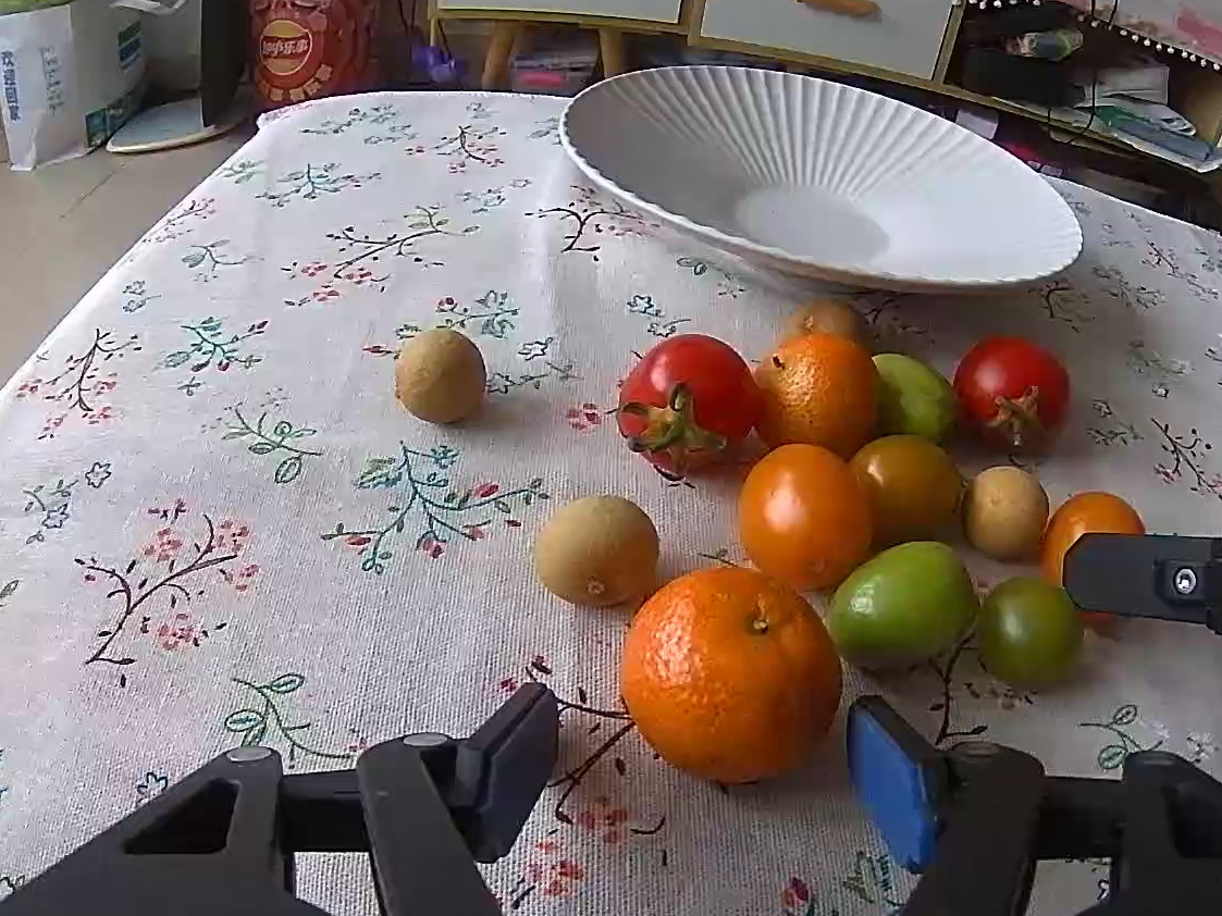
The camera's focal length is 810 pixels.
Query: Sharing only one half of the picture, right or left, which half would mostly leave out the red bucket located at (x=311, y=13)?
(A) left
(B) right
Result: (B) right
Query: Where should a robot be, left or right of the white ribbed plate located at (x=801, y=175), to pull it away from the side edge of the picture it's nearest?
(A) right
(B) left
Result: (B) left
